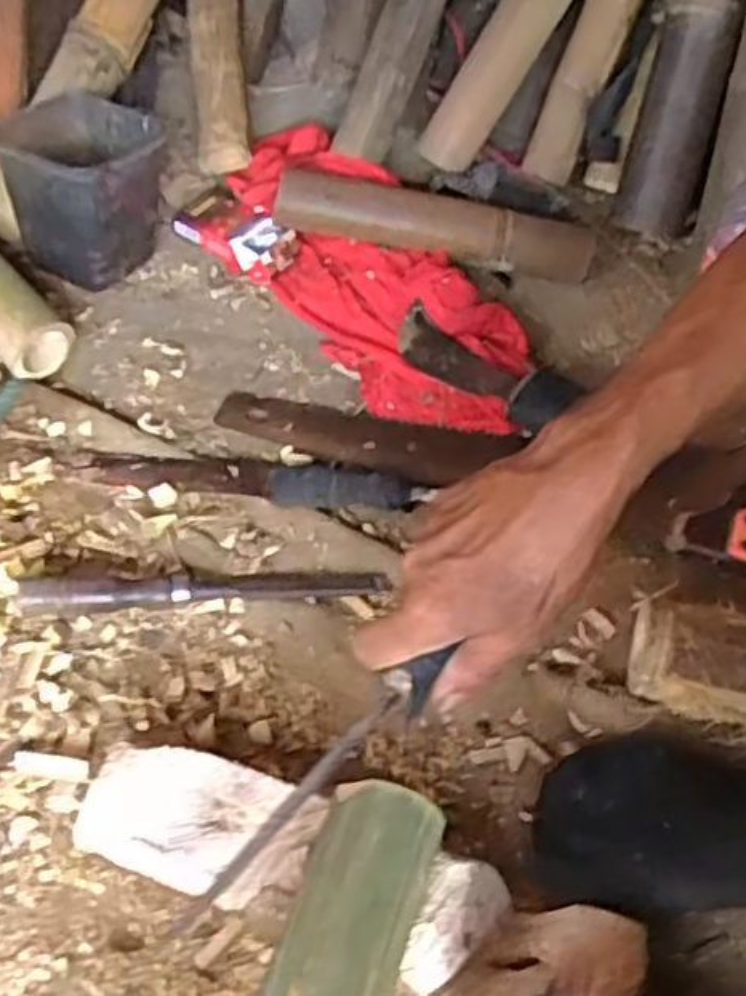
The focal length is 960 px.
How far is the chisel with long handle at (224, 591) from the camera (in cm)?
65.2
